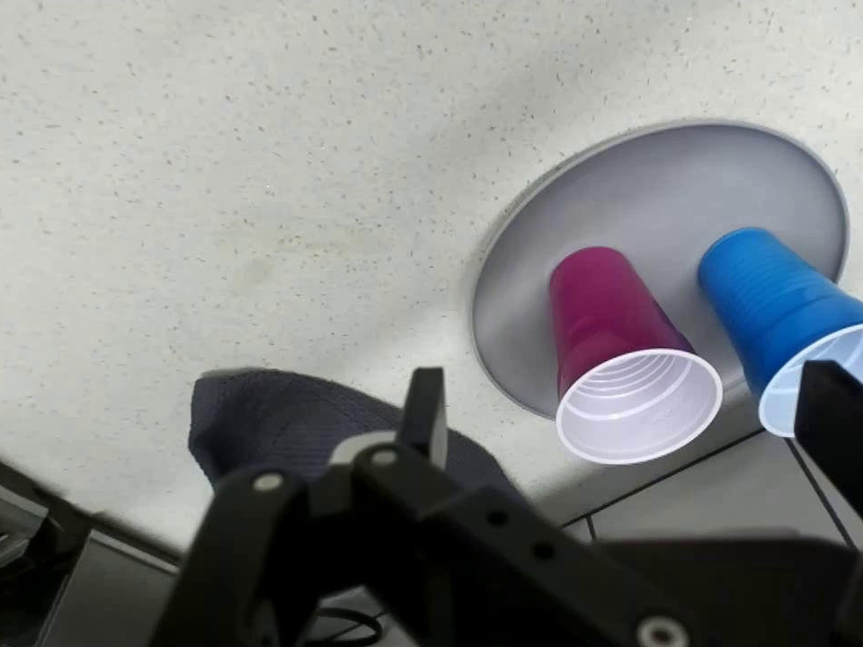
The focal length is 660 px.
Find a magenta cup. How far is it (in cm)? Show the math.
Pixel: (638, 387)
Endpoints: (549, 293), (674, 450)
Size in the image = √((674 - 549)² + (450 - 293)²) = 201 px
Actual size ≈ 12.3 cm
Distance from the camera = focal length · actual size / size in the image = 660 · 12.3 / 201 = 40.4 cm
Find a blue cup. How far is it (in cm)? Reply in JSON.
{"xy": [794, 322], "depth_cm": 36.4}
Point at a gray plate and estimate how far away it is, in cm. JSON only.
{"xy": [678, 182], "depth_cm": 40.8}
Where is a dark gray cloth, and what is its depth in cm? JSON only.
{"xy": [274, 416], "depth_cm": 48.2}
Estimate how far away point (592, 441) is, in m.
0.392
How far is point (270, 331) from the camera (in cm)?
43.8
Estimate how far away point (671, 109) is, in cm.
37.7
